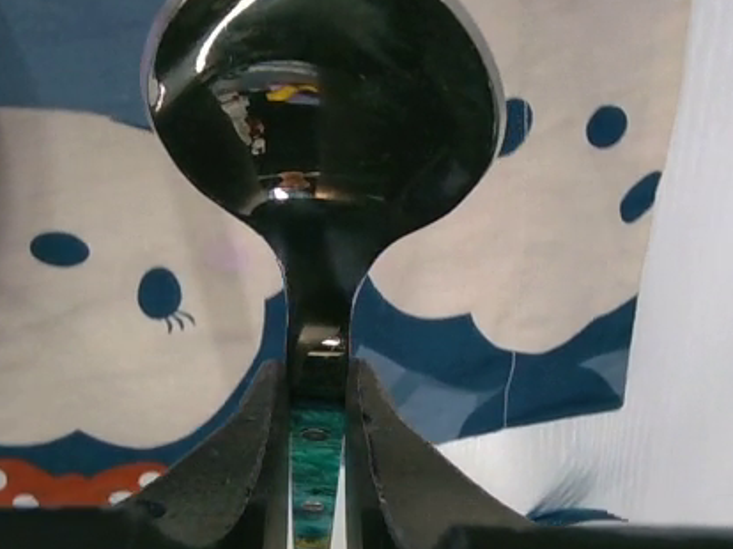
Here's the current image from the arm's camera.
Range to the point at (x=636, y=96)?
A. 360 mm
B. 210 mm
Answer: B. 210 mm
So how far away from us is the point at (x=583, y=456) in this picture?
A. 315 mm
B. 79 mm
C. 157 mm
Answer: A. 315 mm
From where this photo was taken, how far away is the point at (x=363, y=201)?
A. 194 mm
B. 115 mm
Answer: B. 115 mm
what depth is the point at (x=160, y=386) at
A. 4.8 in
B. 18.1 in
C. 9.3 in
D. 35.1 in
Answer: C. 9.3 in
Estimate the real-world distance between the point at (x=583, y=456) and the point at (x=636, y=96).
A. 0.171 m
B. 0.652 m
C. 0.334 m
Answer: A. 0.171 m
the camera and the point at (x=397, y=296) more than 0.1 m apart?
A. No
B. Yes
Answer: B. Yes
